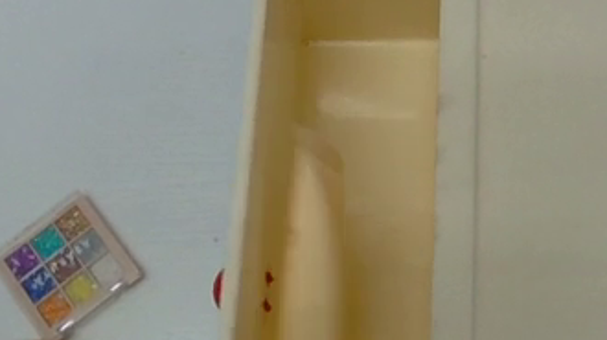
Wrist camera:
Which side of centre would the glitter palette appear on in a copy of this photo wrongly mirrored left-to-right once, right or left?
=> Right
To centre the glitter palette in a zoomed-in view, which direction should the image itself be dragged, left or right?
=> Right
